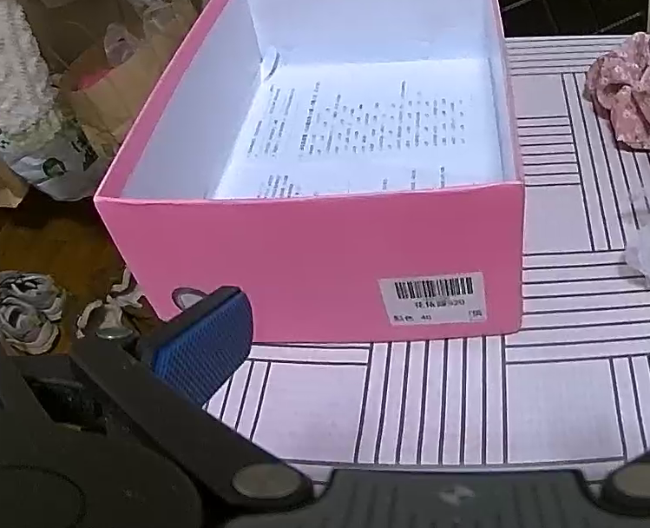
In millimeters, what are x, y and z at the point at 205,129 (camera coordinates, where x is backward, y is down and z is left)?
(-438, -90, 84)

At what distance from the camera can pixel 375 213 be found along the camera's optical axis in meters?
0.28

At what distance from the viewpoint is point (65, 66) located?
135.9cm

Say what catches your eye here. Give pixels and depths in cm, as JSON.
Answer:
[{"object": "striped-cloth bench", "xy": [532, 387], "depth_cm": 31.4}, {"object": "open pink cardboard box", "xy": [323, 254], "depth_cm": 30.1}]

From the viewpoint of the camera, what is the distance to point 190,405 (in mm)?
84

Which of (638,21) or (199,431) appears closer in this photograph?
(199,431)

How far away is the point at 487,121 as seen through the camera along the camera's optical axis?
45.5 centimetres

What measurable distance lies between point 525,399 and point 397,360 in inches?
2.83

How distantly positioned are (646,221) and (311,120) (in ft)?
0.86

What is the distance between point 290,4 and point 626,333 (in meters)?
0.37

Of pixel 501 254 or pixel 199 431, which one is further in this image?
pixel 501 254

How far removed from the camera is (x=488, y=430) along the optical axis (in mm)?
304

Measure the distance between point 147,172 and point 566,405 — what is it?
0.836 feet

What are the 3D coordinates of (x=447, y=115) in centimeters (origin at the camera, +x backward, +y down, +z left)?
(-47.0, -11.1, -9.1)

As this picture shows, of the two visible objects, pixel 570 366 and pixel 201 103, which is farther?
pixel 201 103

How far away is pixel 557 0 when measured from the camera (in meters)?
0.94

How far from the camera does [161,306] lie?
1.177 feet

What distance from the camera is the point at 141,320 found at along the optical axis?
4.265ft
